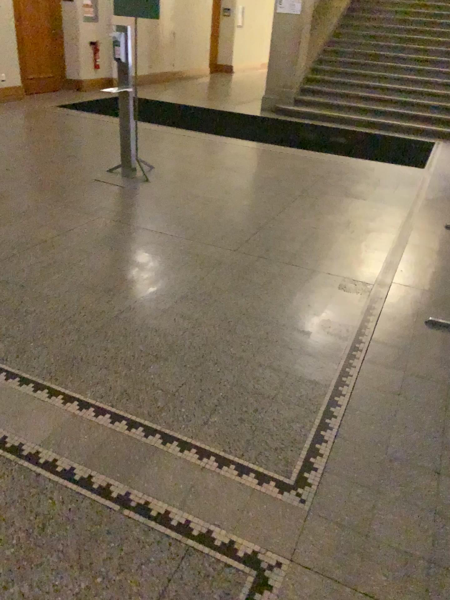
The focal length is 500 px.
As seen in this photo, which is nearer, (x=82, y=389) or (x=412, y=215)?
(x=82, y=389)

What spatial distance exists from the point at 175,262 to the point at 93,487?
74.3 inches

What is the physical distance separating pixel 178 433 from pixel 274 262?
5.82ft

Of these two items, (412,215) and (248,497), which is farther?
(412,215)

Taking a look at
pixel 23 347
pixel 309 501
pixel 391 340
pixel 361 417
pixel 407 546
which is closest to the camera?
pixel 407 546

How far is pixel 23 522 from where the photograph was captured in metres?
1.59

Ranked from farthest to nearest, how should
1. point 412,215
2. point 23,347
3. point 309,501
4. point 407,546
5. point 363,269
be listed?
point 412,215, point 363,269, point 23,347, point 309,501, point 407,546

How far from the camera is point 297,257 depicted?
3.58 metres

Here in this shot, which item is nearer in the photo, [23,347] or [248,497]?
[248,497]

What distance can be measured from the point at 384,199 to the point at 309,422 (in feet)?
11.3

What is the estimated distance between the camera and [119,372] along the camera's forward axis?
230 centimetres

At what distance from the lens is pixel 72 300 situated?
9.37ft

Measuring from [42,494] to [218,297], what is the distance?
1.57 meters

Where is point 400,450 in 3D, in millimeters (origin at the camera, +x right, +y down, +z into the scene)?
(704, 623, 1977)

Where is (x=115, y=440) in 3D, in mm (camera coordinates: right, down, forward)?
(-425, 572, 1929)

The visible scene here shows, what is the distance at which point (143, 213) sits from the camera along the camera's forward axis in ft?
13.6

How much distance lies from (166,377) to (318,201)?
2994 millimetres

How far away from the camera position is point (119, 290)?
2984mm

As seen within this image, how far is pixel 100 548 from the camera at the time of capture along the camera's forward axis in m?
1.53

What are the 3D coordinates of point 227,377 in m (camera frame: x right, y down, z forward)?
(0.02, 0.39, 2.33)

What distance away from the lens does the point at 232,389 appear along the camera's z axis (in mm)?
2256

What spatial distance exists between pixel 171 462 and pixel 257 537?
1.40 feet

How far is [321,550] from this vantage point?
1.57 m
